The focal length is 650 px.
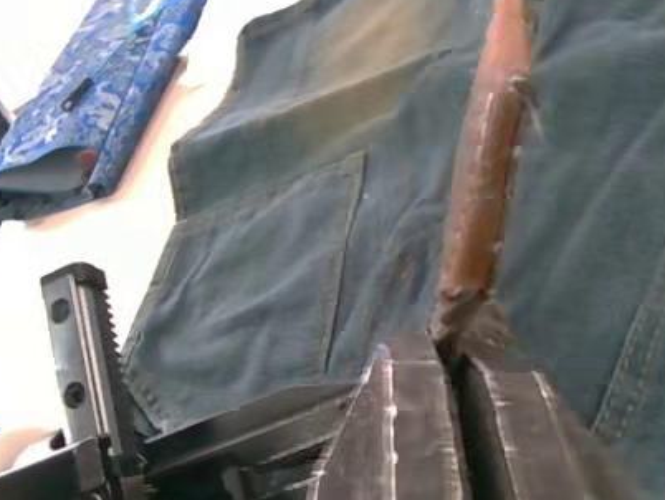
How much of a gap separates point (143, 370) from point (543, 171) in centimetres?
23.7

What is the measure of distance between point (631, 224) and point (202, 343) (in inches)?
8.79

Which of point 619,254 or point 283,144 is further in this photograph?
point 283,144

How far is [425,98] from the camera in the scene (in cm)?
32.5

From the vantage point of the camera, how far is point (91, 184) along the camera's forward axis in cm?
54.9

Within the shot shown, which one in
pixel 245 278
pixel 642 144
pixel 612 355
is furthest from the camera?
pixel 245 278

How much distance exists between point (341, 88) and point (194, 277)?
0.139m

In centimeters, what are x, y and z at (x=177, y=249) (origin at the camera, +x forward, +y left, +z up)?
(42.0, 9.6, 0.0)

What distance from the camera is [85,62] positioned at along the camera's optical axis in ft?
2.171

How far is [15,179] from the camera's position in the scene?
24.20 inches

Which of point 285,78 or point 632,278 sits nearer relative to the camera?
point 632,278

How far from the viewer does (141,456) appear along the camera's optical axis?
0.137 meters

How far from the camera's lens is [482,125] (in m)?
0.078

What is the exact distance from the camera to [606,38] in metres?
0.262

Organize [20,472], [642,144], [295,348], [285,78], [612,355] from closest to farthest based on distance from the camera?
[20,472] → [612,355] → [642,144] → [295,348] → [285,78]

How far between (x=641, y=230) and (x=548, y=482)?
18.0 cm

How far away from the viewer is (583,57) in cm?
26.2

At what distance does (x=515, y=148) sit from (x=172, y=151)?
0.400 metres

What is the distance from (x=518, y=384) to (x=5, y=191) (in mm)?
643

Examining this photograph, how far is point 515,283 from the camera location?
23.7cm

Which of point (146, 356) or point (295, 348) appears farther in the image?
point (146, 356)

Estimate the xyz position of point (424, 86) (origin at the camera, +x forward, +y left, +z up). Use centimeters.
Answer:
(33.0, -4.7, 8.2)

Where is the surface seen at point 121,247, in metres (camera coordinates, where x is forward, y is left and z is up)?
(0.486, 0.151, 0.001)
